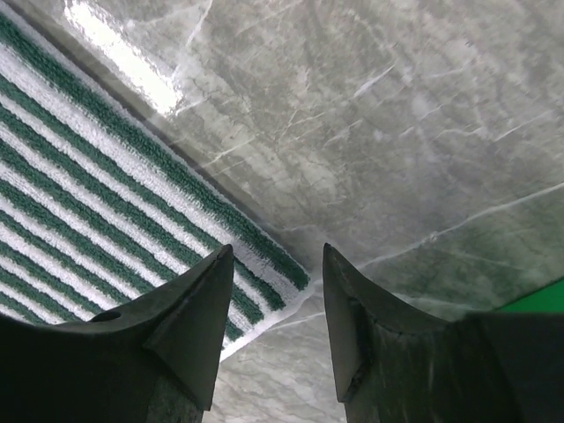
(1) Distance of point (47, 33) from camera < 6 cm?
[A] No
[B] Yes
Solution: A
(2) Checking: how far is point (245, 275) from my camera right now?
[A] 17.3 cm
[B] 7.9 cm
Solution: A
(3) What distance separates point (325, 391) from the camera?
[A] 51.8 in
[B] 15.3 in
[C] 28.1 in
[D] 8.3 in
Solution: D
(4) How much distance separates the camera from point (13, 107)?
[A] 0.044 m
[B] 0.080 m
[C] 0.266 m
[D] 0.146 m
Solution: D
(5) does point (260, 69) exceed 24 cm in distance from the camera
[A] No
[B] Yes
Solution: A
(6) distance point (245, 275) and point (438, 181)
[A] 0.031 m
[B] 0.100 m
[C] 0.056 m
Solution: B
